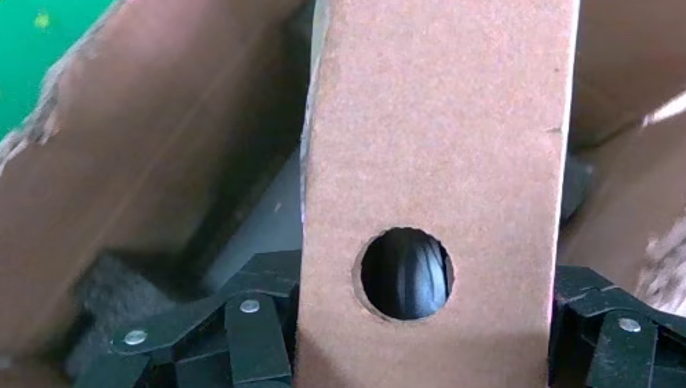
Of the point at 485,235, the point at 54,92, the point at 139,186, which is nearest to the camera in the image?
the point at 485,235

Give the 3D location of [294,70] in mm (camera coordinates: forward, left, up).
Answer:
(517, 41, 104)

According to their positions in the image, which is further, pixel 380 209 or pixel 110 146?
pixel 110 146

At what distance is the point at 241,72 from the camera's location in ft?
1.455

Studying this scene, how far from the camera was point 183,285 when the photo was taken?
48.8 centimetres

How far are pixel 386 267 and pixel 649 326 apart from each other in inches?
1.98

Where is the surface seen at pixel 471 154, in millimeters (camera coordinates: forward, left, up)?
(117, -25, 8)

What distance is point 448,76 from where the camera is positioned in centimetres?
11.7

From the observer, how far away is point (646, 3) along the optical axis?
0.328 metres

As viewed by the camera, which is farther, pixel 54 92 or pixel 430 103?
pixel 54 92

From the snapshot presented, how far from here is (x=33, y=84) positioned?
1.665 feet

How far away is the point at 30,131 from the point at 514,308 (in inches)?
10.04

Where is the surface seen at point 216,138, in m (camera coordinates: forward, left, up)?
(0.480, 0.099, 0.044)

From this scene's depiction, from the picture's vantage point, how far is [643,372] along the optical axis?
0.309ft

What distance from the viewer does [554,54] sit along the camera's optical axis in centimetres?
11.5

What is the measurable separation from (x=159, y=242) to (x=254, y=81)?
152 millimetres

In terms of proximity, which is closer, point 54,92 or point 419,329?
point 419,329

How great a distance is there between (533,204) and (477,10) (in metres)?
0.039

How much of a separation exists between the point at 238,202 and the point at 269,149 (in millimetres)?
54

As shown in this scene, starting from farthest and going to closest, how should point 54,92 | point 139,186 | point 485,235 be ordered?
point 139,186
point 54,92
point 485,235

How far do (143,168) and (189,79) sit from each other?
0.223ft

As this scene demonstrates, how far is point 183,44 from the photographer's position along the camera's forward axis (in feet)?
1.157

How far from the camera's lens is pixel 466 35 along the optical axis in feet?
0.385
